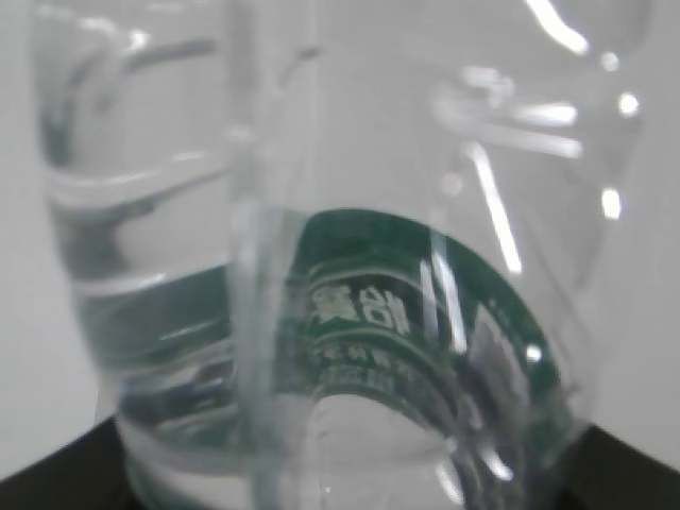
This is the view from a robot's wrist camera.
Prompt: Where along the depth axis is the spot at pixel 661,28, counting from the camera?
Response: 34.3 cm

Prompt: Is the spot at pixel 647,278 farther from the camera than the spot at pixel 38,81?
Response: no

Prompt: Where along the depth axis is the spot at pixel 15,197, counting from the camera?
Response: 32.7 cm

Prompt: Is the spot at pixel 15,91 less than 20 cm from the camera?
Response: no

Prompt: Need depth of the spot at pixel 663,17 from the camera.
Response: 34.3 cm

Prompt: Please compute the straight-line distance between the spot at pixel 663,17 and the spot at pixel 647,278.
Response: 17.6 cm

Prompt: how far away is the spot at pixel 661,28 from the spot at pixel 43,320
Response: 45.5 cm

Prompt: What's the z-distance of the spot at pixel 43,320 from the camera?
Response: 35.6 cm

